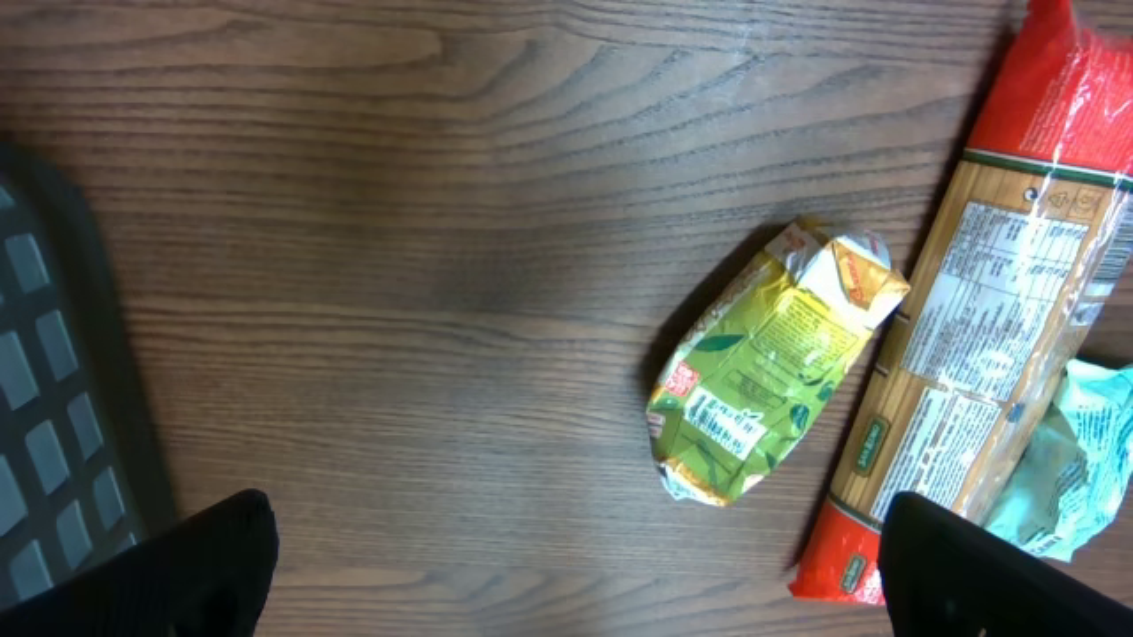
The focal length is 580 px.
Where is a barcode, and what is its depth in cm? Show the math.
Location: (733, 427)
Opposite edges: (688, 400), (757, 441)
Size in pixels = √((757 - 688)² + (441 - 400)²) = 80 px
Actual size ≈ 3.7 cm
Depth = focal length × actual size / size in pixels = 580 × 3.7 / 80 = 26.8 cm
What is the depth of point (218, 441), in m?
0.307
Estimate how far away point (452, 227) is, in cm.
26.8
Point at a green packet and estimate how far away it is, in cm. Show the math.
Location: (765, 354)
Opposite edges: (668, 491), (856, 231)
Size in pixels = √((856 - 668)² + (491 - 231)²) = 321 px
Actual size ≈ 13.7 cm
Depth = focal length × actual size / size in pixels = 580 × 13.7 / 321 = 24.8 cm
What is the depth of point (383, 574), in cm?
34.0
